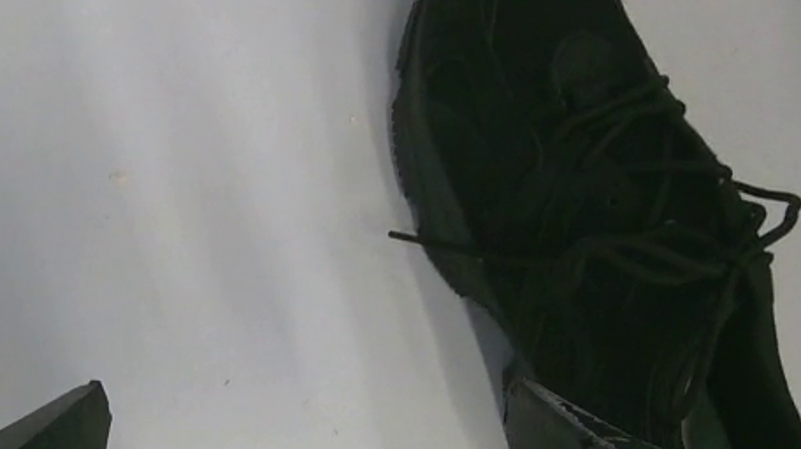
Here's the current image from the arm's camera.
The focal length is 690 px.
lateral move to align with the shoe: right 0.102 metres
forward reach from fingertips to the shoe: 0.111 metres
